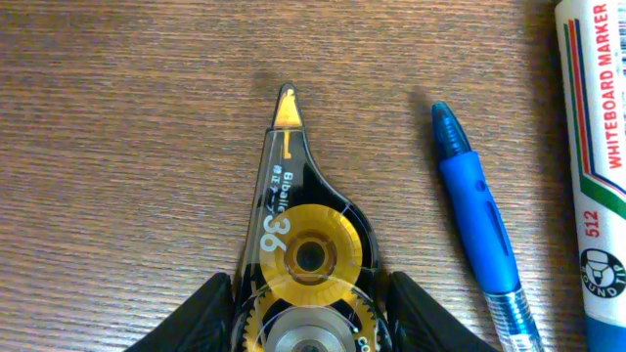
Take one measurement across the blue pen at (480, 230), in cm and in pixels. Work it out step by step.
Real span ≈ 1.2 cm
Edges: (460, 238), (503, 222)
Apparent span = sqrt((503 - 460)^2 + (238 - 222)^2) = 46 px
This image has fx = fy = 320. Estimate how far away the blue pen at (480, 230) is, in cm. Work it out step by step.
Depth = focal length * real span / apparent span = 320 * 1.2 / 46 = 8.3 cm
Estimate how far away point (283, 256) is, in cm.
8.2
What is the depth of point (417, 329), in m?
0.062
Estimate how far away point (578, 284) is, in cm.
9.9
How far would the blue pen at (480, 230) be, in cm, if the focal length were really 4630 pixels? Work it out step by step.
Depth = focal length * real span / apparent span = 4630 * 1.2 / 46 = 120.8 cm
